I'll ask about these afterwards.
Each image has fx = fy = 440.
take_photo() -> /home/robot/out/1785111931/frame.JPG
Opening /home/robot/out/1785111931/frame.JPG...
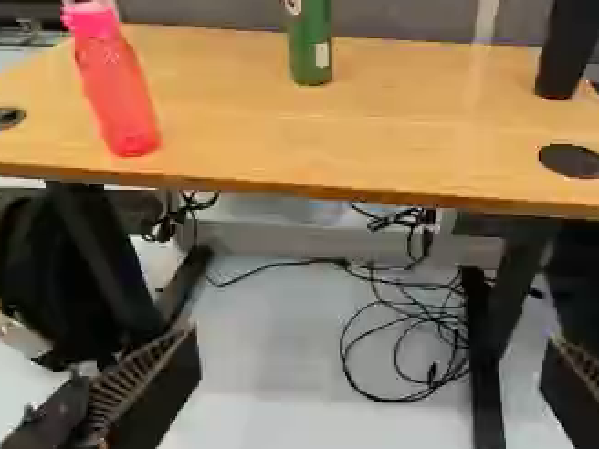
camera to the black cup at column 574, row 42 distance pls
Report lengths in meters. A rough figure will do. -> The camera is 0.65 metres from the black cup at column 574, row 42.
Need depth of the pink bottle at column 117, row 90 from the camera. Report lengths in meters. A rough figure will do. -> Roughly 0.58 metres from the viewpoint.
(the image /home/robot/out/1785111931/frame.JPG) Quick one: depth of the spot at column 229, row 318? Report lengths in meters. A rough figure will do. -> Somewhere near 1.27 metres.
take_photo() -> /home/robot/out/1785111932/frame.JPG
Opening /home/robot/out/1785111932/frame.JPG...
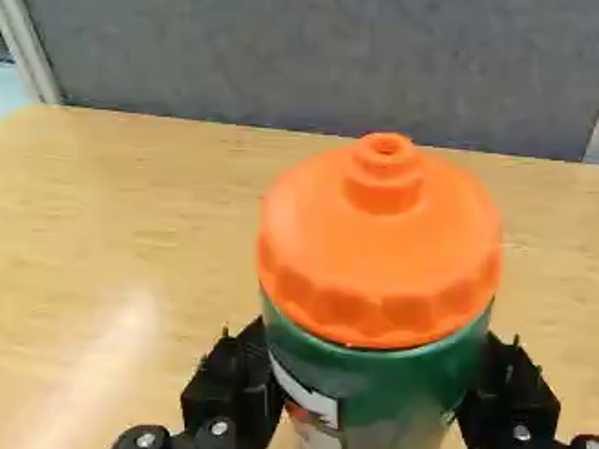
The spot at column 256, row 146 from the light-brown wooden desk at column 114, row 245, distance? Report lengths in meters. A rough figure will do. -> I get 0.24 metres.
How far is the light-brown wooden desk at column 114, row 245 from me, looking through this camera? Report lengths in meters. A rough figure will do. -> 0.49 metres, roughly.
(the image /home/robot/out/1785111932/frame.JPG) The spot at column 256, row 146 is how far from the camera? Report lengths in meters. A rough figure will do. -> It's roughly 0.64 metres from the lens.
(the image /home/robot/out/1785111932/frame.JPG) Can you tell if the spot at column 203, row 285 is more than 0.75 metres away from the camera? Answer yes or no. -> no
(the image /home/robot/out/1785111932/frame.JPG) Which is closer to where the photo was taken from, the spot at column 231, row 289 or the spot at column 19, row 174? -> The spot at column 231, row 289 is nearer the lens.
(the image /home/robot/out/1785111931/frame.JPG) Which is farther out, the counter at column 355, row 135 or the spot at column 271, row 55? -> The spot at column 271, row 55 is further.
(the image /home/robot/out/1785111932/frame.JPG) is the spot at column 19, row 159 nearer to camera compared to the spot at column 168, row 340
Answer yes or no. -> no
